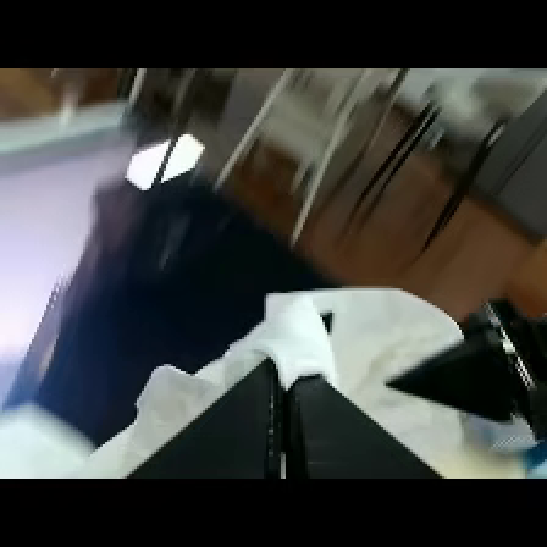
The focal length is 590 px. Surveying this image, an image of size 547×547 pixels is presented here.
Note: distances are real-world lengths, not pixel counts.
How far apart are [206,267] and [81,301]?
252mm

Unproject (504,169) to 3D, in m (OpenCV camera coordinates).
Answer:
(1.457, -0.658, 3.427)

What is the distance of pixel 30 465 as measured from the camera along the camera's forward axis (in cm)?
63.1

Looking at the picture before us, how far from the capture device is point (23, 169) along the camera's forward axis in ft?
3.407

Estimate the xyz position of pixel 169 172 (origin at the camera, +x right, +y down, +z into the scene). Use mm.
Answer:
(-180, -234, 1247)

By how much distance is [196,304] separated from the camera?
95.3 cm

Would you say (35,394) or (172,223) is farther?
(172,223)

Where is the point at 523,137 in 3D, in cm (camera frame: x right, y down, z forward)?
(151.7, -81.5, 330.8)

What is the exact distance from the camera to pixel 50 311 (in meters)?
0.815

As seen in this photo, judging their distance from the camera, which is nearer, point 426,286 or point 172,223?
point 172,223

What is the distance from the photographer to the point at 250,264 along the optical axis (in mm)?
1094

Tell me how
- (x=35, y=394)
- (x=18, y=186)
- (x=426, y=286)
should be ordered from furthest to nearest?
1. (x=426, y=286)
2. (x=18, y=186)
3. (x=35, y=394)

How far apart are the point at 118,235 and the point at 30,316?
0.255 metres

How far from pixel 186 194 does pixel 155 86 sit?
1.648 meters

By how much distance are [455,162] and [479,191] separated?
27.1 centimetres

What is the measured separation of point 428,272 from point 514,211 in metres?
1.026

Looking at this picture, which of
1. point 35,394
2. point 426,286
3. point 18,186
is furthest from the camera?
point 426,286

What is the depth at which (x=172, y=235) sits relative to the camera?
1.065m

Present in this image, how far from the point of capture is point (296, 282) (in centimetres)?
111.5

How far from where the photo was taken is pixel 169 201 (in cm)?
114.9

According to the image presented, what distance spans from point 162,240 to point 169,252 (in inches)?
1.32

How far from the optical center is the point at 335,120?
216.6 centimetres
